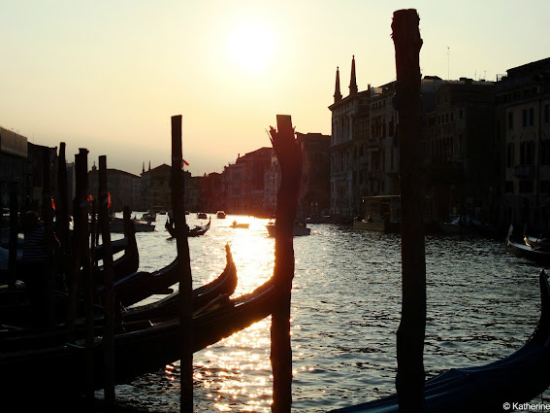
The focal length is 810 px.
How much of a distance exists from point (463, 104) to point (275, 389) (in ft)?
139

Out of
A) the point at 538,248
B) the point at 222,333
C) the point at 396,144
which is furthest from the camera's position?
the point at 396,144

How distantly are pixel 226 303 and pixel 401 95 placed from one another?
4843 millimetres

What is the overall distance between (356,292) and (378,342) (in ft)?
19.9

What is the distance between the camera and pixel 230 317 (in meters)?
8.60

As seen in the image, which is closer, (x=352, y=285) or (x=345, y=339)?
(x=345, y=339)

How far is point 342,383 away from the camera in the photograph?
27.9 feet

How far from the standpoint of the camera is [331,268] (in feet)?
74.5

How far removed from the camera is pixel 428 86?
54993 millimetres

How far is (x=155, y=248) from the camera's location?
35340mm

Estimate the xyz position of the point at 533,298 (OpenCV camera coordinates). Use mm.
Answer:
(4965, 1774, 15429)

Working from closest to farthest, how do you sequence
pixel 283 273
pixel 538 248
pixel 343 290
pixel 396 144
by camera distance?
pixel 283 273 → pixel 343 290 → pixel 538 248 → pixel 396 144

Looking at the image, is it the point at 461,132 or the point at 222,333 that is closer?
the point at 222,333

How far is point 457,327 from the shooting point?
11.8 metres

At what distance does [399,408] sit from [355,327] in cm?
736

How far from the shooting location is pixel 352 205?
68.3m

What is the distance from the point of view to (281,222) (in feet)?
18.3

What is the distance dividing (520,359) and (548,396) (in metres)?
1.95

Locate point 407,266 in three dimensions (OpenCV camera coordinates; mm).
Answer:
(711, 322, 4298)

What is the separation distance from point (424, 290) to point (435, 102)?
50.6 meters

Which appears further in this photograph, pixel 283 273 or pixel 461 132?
pixel 461 132

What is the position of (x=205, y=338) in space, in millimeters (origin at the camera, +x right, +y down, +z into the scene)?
(-715, 1351, 8263)

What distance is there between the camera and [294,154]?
556cm
